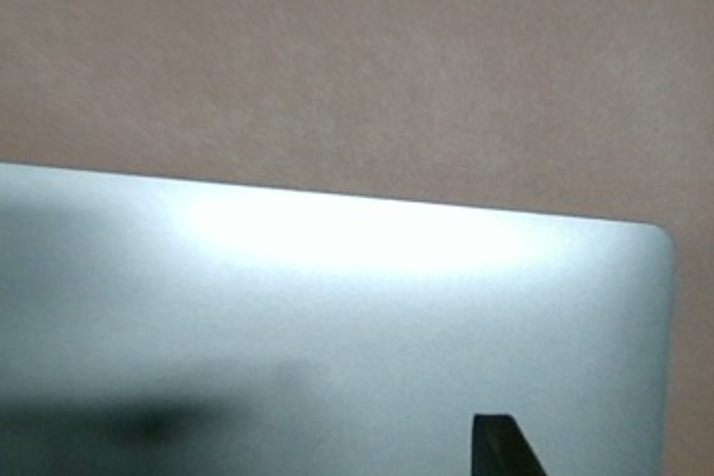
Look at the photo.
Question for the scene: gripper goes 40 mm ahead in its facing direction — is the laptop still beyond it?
yep
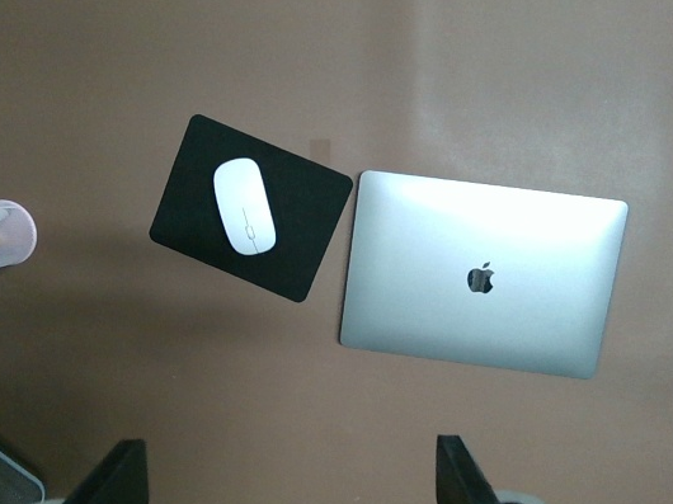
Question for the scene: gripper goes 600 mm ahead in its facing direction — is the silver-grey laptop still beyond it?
nope
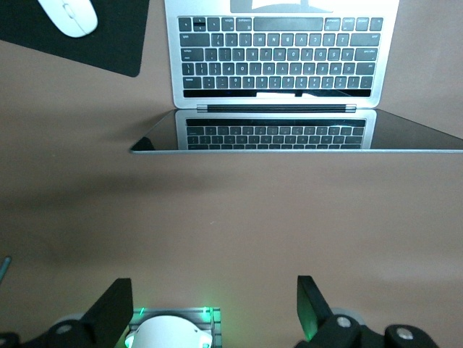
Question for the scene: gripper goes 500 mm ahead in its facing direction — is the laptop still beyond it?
nope
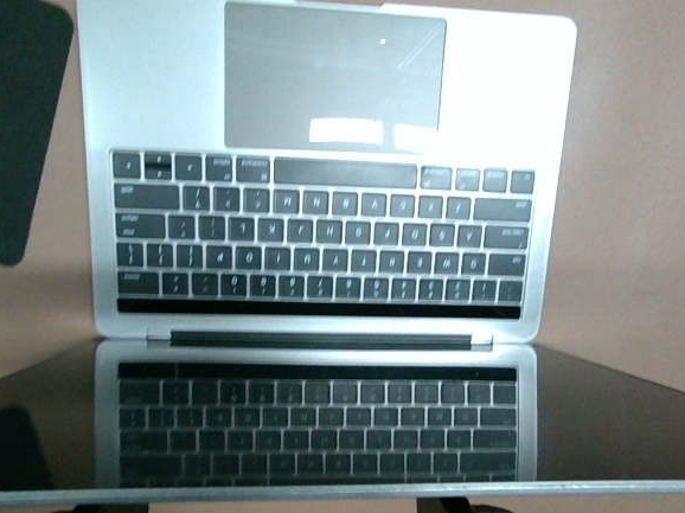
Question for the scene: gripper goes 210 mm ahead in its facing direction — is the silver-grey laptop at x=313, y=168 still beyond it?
nope
